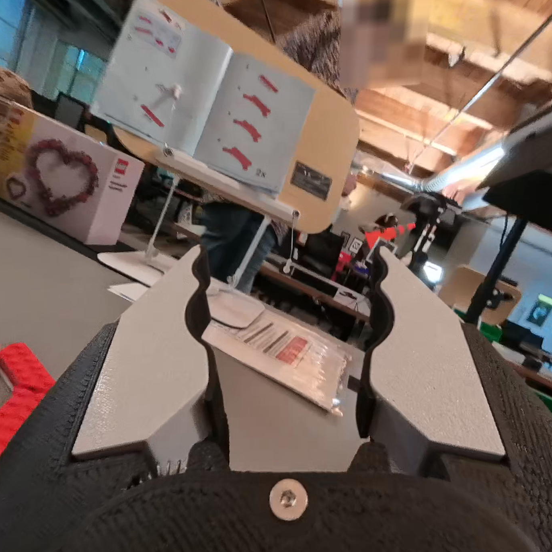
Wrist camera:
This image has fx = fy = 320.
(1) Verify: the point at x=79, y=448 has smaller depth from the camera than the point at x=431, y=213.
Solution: Yep
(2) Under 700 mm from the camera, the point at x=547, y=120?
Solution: Yep
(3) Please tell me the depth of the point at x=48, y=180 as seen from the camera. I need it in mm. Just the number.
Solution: 486
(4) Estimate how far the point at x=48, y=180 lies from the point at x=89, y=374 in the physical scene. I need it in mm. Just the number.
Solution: 522
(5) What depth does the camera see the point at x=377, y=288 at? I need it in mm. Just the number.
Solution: 104
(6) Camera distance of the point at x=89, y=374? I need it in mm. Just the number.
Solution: 78
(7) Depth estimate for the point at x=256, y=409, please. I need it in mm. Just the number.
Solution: 275
